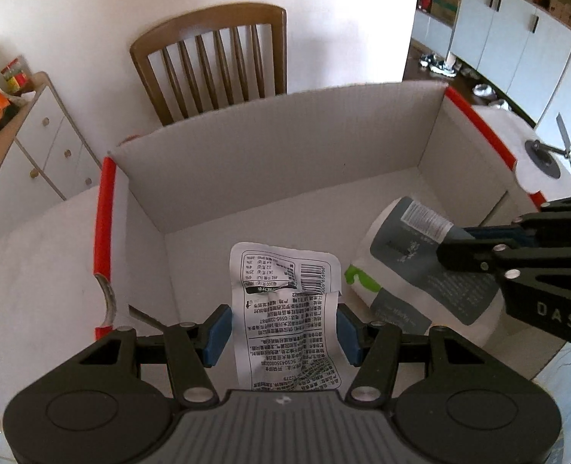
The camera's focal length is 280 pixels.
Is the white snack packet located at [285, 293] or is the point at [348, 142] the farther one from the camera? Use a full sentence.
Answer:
Of the white snack packet located at [285, 293] and the point at [348, 142], the camera is farther from the point at [348, 142].
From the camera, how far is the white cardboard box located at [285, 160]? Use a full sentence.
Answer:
The depth of the white cardboard box located at [285, 160] is 21.7cm.
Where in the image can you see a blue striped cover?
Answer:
There isn't a blue striped cover in this view.
